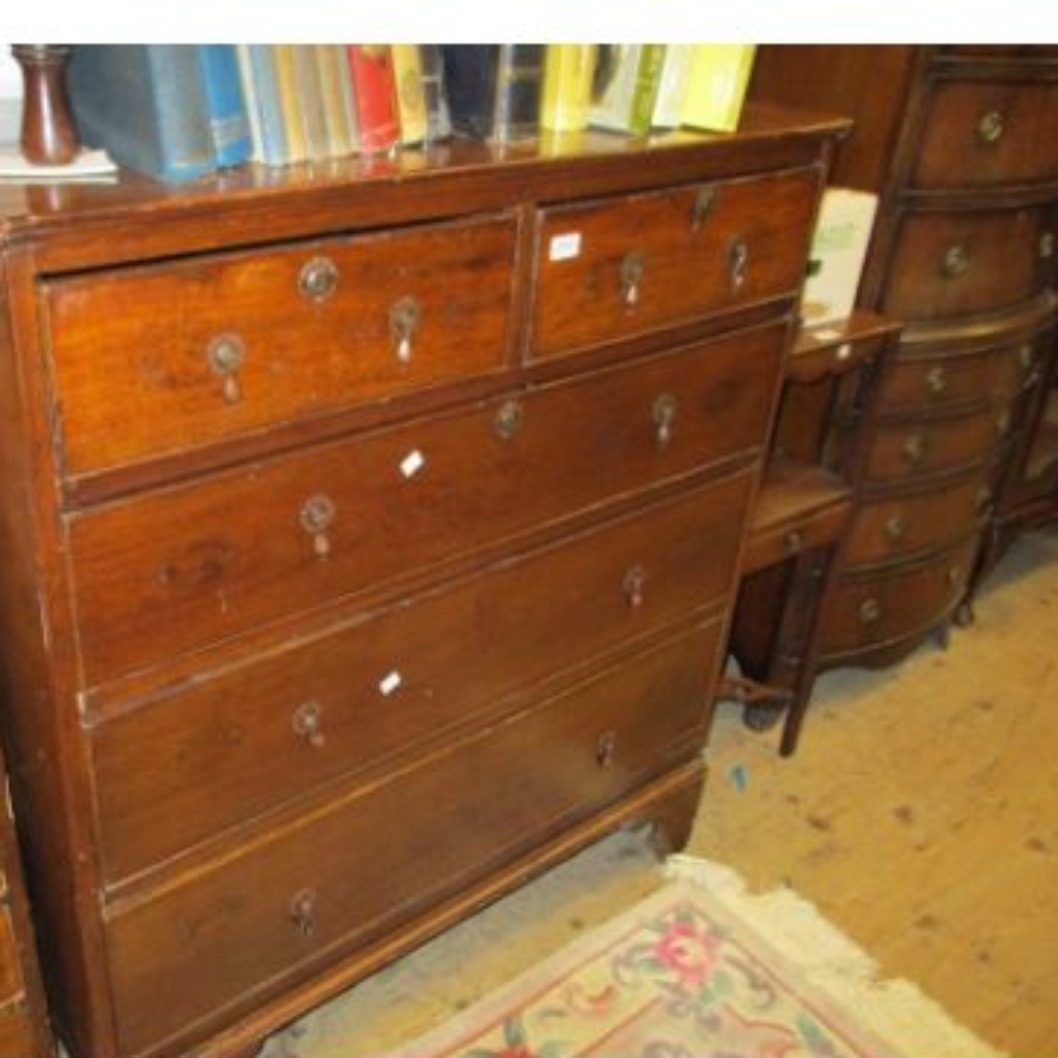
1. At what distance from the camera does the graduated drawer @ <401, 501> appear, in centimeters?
Approximately 181.3 centimeters.
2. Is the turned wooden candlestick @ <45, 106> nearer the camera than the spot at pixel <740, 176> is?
yep
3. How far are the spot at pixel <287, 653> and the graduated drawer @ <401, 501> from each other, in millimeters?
~214 millimeters
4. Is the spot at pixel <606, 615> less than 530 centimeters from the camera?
yep
